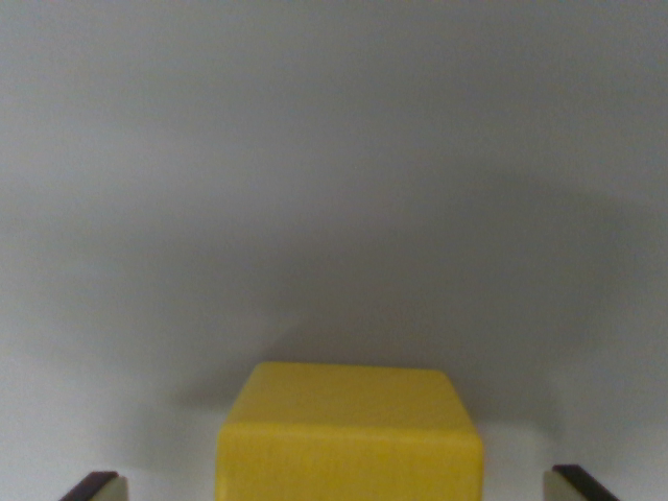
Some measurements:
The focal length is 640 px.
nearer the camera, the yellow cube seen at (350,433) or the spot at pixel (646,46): the yellow cube seen at (350,433)
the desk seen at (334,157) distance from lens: 13.9 cm
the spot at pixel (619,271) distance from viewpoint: 14.0 cm
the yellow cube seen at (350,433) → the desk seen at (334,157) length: 6.2 cm
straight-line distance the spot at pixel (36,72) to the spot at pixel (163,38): 2.9 cm
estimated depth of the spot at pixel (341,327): 14.3 cm
